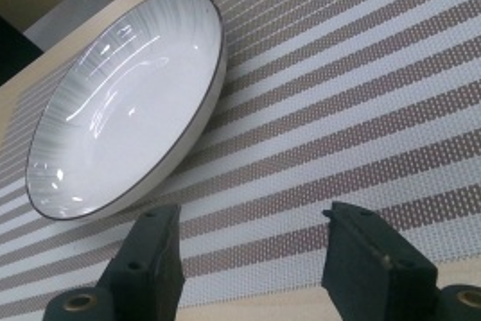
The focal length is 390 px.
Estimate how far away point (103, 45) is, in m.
0.316
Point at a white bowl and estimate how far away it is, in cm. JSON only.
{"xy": [133, 101], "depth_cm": 30.3}
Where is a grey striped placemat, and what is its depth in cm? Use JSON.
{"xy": [393, 110], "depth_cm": 17.6}
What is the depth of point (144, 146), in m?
0.276
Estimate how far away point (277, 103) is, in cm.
21.9
